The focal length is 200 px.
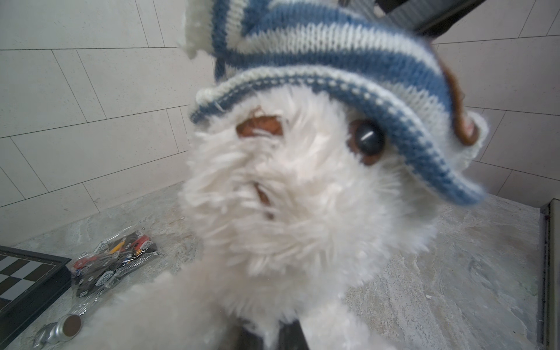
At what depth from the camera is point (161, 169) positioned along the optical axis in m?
0.587

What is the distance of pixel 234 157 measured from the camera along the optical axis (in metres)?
0.061

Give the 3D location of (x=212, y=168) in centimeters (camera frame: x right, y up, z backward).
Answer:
(-1.9, 0.5, -6.3)

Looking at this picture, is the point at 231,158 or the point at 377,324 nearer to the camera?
the point at 231,158

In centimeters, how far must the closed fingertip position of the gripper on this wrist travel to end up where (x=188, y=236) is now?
36.4

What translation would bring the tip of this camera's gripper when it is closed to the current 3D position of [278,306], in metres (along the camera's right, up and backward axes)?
(0.004, 0.013, 0.028)

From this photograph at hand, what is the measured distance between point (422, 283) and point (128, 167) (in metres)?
0.691

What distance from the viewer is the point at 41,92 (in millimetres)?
394

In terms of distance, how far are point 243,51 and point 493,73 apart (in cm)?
69.2

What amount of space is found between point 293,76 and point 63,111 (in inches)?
23.22

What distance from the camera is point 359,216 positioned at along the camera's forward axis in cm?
6.7

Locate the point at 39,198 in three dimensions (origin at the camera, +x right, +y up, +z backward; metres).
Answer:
(-0.520, -0.024, -0.440)

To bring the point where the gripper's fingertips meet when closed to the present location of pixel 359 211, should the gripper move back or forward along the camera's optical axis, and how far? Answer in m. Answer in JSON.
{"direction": "back", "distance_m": 0.027}

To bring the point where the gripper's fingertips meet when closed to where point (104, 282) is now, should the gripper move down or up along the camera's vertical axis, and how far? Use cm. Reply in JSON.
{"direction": "down", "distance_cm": 9.2}

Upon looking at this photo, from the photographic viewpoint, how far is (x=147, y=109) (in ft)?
1.698

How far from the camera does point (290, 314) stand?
0.068 metres

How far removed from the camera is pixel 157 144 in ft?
1.836

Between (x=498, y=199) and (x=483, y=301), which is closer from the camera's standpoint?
(x=483, y=301)

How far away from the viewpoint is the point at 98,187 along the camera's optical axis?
1.651ft

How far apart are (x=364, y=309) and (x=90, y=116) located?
2.159 ft

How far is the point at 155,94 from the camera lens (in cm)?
51.9

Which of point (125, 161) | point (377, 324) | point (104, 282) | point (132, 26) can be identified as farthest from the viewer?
point (125, 161)

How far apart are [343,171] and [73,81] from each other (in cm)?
60.4

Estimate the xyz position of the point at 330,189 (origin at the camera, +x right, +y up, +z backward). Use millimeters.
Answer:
(19, -1, -62)

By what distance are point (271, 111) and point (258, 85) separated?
1.1 centimetres

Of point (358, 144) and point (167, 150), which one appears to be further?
point (167, 150)

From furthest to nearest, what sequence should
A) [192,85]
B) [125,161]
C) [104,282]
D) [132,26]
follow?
1. [192,85]
2. [125,161]
3. [132,26]
4. [104,282]
